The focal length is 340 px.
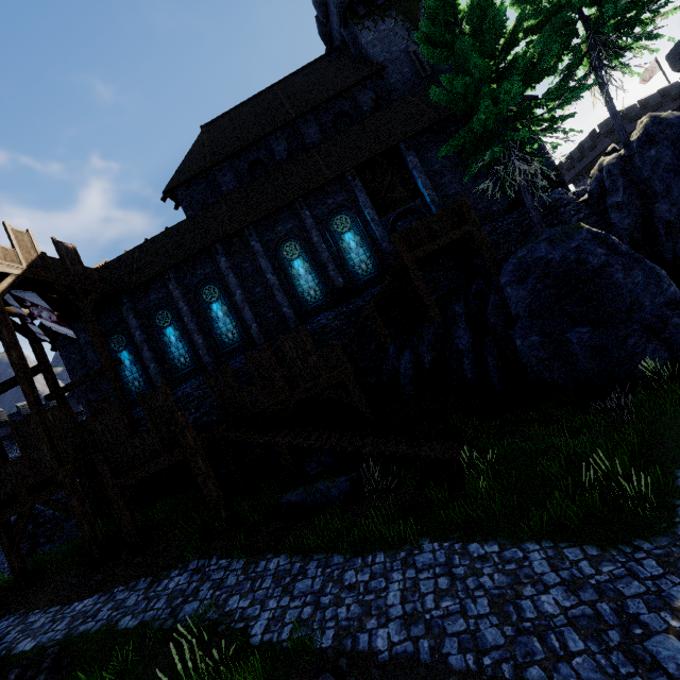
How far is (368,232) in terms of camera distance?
1750cm

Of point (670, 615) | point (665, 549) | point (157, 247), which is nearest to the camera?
point (670, 615)

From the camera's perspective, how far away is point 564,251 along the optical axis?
11.6 meters

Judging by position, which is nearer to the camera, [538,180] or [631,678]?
[631,678]

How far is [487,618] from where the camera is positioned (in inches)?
220

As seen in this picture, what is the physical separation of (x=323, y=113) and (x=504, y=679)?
2499cm

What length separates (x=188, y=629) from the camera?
721 centimetres

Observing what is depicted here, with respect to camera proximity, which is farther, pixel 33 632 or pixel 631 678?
pixel 33 632

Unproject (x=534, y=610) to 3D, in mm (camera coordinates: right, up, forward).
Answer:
(3147, -4365, 5488)

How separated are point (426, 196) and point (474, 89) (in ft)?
14.8

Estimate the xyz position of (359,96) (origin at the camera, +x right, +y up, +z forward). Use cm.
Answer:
(119, 1474, 2055)

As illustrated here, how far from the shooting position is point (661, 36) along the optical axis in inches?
532

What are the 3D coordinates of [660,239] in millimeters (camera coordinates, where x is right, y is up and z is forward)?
(13544, 4245, 14375)

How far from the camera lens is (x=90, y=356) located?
61.2ft

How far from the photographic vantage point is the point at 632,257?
11336 millimetres

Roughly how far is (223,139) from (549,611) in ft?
88.5

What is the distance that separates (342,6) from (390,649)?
2964cm

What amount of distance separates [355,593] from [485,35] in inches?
717

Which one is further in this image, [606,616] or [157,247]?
[157,247]

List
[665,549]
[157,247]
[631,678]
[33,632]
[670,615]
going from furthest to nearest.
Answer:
[157,247] → [33,632] → [665,549] → [670,615] → [631,678]

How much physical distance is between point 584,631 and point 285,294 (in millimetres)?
15728

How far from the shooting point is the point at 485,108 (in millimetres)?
12539

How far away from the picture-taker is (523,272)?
41.4 feet
